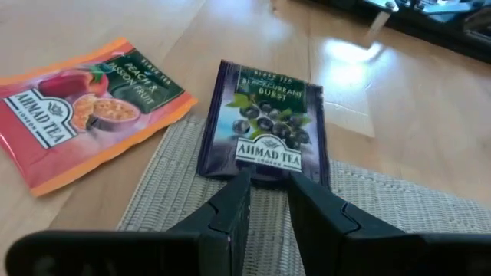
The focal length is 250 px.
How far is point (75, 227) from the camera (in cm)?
8.6
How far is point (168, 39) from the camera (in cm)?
16.4
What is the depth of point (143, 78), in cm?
13.5
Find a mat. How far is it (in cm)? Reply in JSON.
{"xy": [268, 222], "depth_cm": 10.3}
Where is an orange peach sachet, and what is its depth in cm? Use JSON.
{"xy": [84, 100], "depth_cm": 11.8}
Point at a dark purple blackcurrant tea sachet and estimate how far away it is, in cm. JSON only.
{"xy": [264, 122], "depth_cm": 12.9}
